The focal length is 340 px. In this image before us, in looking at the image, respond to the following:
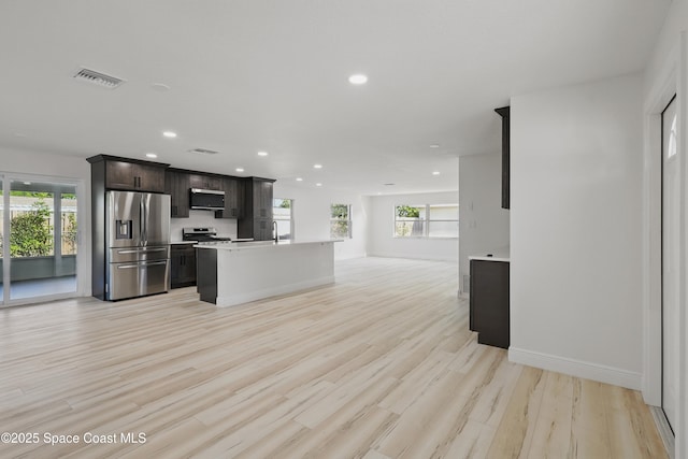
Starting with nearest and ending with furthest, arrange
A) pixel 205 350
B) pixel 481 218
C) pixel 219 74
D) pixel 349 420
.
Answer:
pixel 349 420 → pixel 219 74 → pixel 205 350 → pixel 481 218

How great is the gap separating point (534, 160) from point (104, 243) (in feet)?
21.0

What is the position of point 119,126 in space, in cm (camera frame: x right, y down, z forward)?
(-271, -125, 409)

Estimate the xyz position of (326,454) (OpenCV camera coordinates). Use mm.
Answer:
(-97, 1234, 1856)

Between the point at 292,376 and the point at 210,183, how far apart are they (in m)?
6.10

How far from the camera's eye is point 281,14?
1.92 meters

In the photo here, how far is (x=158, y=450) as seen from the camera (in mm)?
1875

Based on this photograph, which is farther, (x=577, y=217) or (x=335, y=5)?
(x=577, y=217)

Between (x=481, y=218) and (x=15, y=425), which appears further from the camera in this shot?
(x=481, y=218)

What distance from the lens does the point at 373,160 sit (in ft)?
20.5

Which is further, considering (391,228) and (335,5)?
(391,228)

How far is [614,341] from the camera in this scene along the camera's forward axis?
2693mm

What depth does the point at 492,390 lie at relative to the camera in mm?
2582

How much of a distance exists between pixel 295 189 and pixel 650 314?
915cm

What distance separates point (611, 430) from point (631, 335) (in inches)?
35.4

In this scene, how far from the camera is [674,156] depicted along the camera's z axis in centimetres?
212

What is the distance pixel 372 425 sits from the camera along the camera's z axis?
2133mm

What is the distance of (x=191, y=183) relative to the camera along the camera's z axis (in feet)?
24.4

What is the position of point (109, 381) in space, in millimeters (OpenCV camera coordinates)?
(-1895, 1223, 2729)

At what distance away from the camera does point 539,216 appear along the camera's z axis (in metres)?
3.00

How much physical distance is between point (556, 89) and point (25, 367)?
5.28 metres

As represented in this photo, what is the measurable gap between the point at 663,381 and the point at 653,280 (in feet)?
2.28

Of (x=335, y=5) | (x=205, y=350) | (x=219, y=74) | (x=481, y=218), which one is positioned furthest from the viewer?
(x=481, y=218)
